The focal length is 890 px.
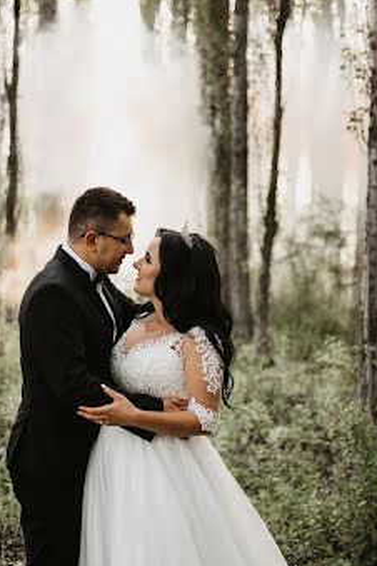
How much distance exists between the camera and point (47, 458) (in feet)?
13.6

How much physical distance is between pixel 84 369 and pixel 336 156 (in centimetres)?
3218

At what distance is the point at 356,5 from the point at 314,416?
170 inches

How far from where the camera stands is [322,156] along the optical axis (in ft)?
117

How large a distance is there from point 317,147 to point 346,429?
29.2 meters

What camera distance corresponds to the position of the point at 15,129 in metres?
15.0

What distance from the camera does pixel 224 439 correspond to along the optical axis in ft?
29.0

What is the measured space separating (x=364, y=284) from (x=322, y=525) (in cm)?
216

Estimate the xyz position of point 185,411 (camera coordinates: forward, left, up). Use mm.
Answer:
(4119, 12, -599)

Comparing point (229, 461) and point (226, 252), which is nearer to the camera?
point (229, 461)

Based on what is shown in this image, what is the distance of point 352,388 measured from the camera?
9.73 metres

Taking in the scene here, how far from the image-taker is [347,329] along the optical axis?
17.1 meters

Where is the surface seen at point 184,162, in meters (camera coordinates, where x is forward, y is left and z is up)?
(36.34, 0.18, 4.86)

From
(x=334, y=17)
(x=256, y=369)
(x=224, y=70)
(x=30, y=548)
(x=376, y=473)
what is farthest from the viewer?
(x=334, y=17)

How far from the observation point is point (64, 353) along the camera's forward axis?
4.01 metres

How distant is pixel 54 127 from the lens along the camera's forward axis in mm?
32859

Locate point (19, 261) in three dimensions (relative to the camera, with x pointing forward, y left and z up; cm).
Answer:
(1723, 331, 42)

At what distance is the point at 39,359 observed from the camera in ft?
13.3

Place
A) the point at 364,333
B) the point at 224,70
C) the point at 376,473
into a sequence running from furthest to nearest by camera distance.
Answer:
1. the point at 224,70
2. the point at 364,333
3. the point at 376,473

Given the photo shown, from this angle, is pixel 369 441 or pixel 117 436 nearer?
pixel 117 436

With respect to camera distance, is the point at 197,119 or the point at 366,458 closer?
the point at 366,458

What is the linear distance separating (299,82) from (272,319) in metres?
20.1

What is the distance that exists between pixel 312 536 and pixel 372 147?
3.20 meters
